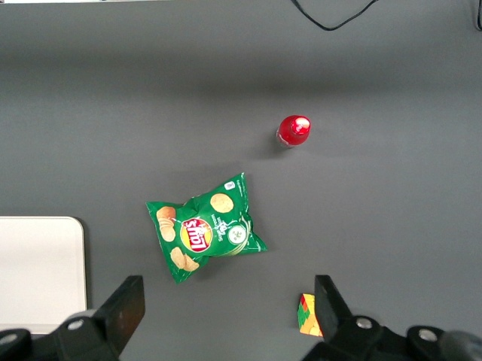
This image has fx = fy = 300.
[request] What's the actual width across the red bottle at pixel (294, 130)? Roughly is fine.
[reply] 0.05 meters.
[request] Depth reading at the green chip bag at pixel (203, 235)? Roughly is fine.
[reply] 0.52 meters.
